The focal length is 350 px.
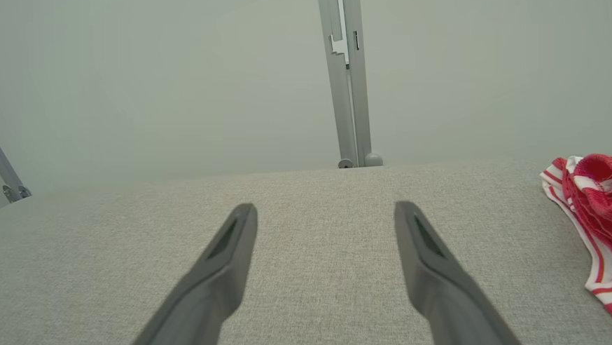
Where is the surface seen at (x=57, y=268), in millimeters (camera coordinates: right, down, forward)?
(-264, 102, 361)

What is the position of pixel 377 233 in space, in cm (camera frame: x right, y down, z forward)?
(6.6, 5.7, 31.8)

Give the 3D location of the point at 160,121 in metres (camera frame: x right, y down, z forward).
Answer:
(-0.308, -0.107, 0.738)

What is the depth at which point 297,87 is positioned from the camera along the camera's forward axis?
651mm

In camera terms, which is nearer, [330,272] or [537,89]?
[330,272]

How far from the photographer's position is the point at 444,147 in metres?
0.650

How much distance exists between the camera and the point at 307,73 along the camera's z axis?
0.637 m

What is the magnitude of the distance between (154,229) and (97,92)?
49.2 centimetres

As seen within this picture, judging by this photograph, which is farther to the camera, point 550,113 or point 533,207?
point 550,113

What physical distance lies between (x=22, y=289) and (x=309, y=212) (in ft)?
0.988

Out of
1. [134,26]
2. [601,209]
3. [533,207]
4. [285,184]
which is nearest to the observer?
[601,209]

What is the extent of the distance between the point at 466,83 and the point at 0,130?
1058 mm

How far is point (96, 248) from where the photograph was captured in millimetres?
381

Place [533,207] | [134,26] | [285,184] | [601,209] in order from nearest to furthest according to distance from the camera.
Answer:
[601,209]
[533,207]
[285,184]
[134,26]

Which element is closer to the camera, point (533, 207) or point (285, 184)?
point (533, 207)

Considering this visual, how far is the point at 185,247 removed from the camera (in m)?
0.351

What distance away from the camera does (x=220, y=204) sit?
1.390ft

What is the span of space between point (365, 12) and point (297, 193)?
347mm

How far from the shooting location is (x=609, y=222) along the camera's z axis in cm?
24.7

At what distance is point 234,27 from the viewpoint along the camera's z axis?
62.5 cm

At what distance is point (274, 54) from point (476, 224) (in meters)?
0.466

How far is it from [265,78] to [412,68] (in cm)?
26.5

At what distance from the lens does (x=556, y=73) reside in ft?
1.819
